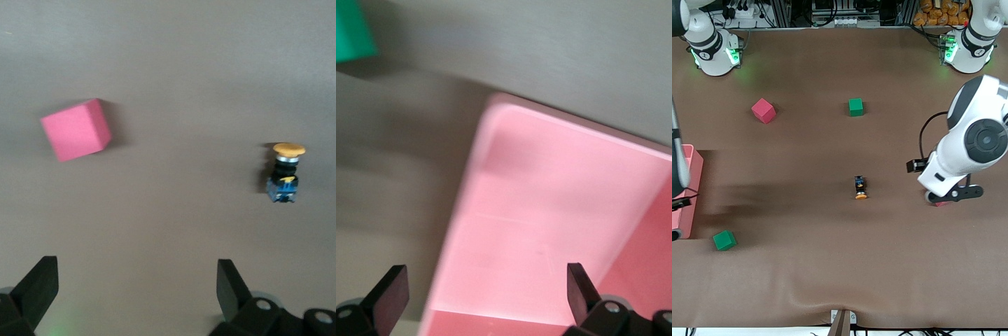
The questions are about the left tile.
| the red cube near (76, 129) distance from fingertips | 22 cm |
